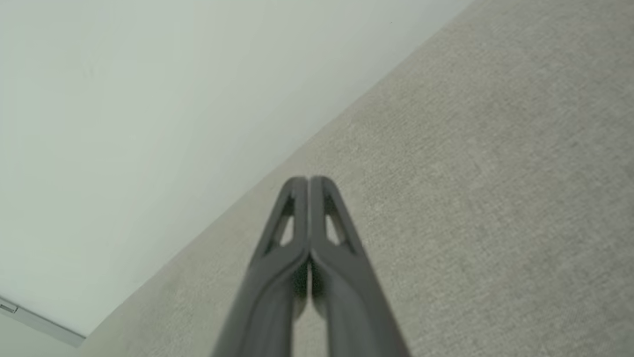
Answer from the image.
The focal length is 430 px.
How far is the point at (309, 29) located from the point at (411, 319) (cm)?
49.7
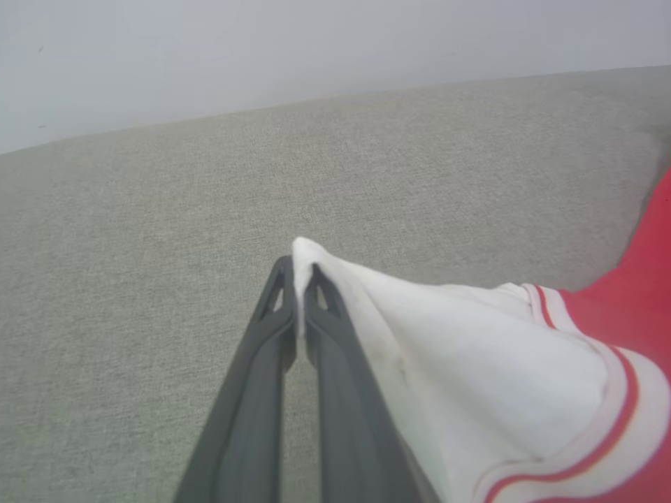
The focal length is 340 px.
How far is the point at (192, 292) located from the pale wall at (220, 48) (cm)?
44.6
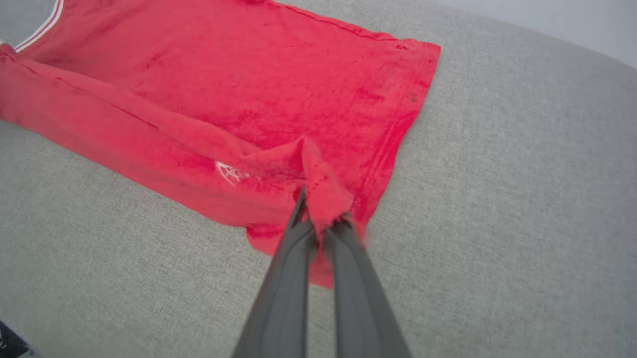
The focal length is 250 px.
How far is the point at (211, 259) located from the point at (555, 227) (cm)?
26.1
